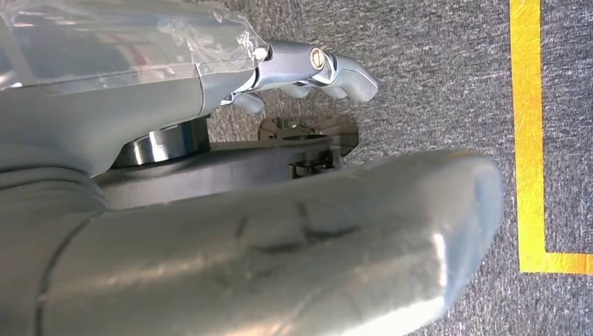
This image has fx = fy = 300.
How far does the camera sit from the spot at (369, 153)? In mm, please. Looks like 489 millimetres.
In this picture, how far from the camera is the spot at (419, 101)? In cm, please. Depth: 44.5 centimetres.
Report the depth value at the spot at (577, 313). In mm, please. Looks like 452 millimetres.
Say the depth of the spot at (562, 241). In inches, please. It's about 17.1 inches away.
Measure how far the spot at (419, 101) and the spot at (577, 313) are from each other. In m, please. It's about 0.398 metres.
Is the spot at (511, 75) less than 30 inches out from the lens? Yep.
